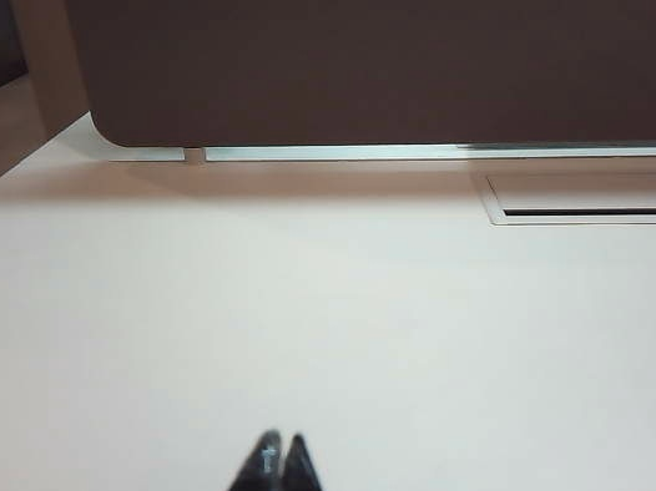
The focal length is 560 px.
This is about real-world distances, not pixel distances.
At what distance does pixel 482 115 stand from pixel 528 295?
0.252 m

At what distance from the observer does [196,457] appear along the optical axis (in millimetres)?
289

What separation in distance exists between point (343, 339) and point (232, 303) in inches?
3.53

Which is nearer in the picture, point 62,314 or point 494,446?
point 494,446

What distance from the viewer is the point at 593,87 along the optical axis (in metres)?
0.561

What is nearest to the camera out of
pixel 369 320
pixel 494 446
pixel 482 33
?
pixel 494 446

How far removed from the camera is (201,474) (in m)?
0.280

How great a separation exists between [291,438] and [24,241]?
1.088ft

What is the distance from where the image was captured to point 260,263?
17.71 inches

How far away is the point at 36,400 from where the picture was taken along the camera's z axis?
0.329 m

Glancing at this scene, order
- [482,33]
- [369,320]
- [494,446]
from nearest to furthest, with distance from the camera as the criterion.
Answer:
[494,446] → [369,320] → [482,33]

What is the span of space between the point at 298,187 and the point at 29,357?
29.4 cm

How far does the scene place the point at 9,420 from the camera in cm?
31.7

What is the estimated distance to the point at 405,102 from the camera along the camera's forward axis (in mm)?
579

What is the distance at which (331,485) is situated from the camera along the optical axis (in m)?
0.271

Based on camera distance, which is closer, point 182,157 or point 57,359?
point 57,359

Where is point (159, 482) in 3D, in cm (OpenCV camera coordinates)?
(-8.1, 11.4, 27.7)

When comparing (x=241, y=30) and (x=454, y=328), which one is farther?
(x=241, y=30)

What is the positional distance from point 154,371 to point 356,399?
0.124m

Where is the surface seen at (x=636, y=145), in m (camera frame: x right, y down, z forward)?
(0.338, -0.110, 0.615)

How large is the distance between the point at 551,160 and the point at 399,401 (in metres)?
0.403

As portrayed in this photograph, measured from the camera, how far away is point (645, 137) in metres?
0.590

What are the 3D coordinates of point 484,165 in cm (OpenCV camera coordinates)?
(17.0, -8.7, 60.9)
